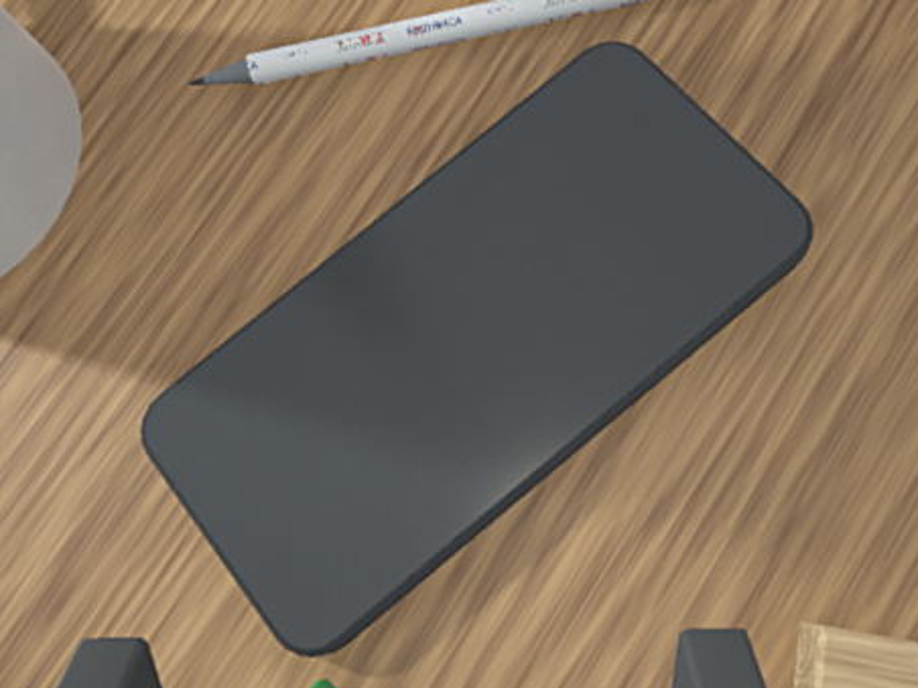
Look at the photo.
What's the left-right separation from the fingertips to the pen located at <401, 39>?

Left 12 mm.

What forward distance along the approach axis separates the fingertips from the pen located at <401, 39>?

About 161 mm.

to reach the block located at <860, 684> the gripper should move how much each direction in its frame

Right 82 mm, down 39 mm, forward 31 mm.

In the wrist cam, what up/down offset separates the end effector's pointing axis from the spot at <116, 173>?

Up 24 mm.

